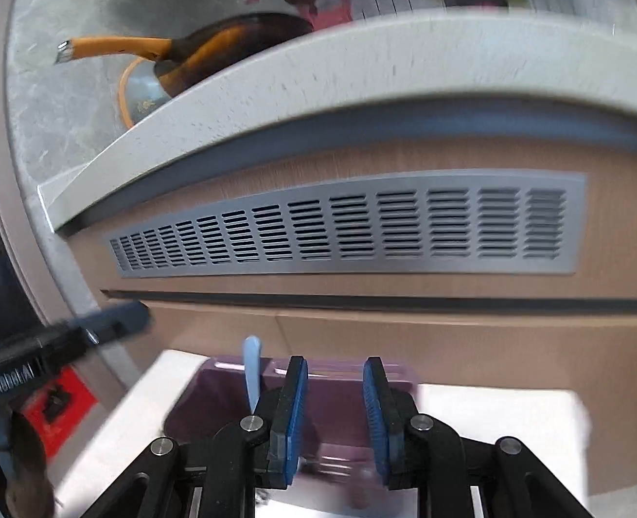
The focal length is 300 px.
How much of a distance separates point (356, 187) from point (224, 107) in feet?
0.407

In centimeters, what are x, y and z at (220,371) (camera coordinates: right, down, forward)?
(-8.7, 9.6, 23.8)

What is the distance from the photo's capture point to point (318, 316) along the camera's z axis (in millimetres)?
306

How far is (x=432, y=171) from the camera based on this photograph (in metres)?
0.200

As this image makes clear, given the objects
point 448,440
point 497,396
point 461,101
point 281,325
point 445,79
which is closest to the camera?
point 448,440

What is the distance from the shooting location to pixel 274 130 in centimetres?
23.2

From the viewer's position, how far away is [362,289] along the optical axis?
0.888 feet

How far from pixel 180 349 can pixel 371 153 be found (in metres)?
0.437

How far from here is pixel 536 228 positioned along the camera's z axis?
7.18 inches

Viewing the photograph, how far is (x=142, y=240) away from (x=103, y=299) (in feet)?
0.964

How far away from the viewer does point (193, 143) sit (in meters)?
0.234

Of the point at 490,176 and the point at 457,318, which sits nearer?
the point at 490,176

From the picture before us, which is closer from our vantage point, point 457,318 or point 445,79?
point 445,79

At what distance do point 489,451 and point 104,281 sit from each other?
62.8 cm

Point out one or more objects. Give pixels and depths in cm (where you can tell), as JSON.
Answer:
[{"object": "orange handle", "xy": [218, 47], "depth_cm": 36.5}, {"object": "grey vent grille", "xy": [350, 230], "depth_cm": 24.6}, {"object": "white table", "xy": [504, 425], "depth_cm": 20.8}, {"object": "light blue utensil handle", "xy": [251, 373]}, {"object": "purple utensil caddy", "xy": [218, 396], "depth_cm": 24.6}]

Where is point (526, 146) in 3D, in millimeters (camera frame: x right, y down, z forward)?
(143, -83, 162)

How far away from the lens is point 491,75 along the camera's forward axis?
133mm

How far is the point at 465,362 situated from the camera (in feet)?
0.860
